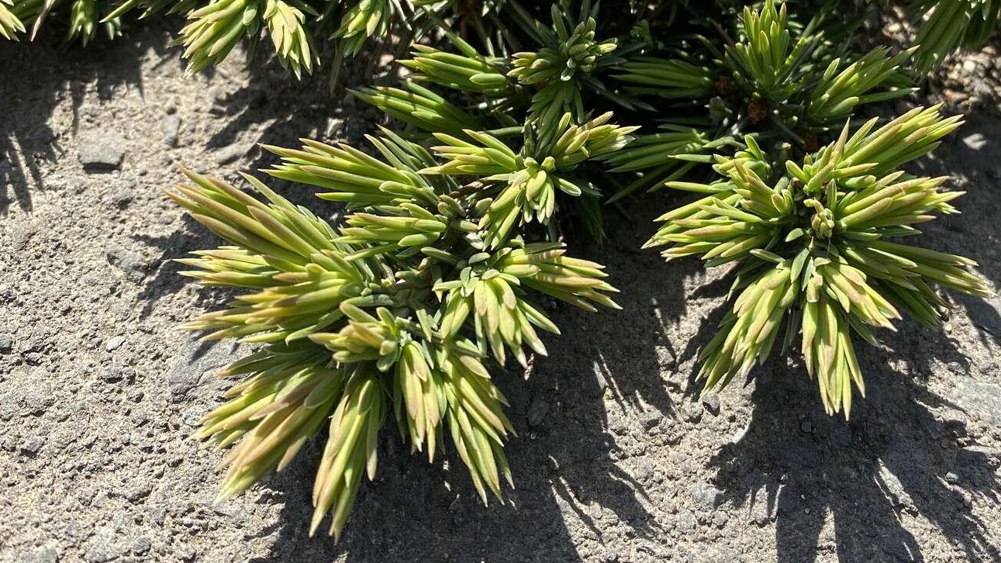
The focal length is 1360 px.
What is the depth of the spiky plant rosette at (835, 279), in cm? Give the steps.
Endpoints: (665, 256), (961, 256)
Actual span ≈ 3.5 cm
Span in the image = 961 − 665 = 296 px
Distance = focal length × actual span / span in the image = 1360 × 3.5 / 296 = 16.1 cm
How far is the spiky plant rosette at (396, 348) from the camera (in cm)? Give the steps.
Endpoints: (183, 273), (605, 273)
Actual span ≈ 4.8 cm
Span in the image = 605 − 183 = 422 px
Distance = focal length × actual span / span in the image = 1360 × 4.8 / 422 = 15.5 cm
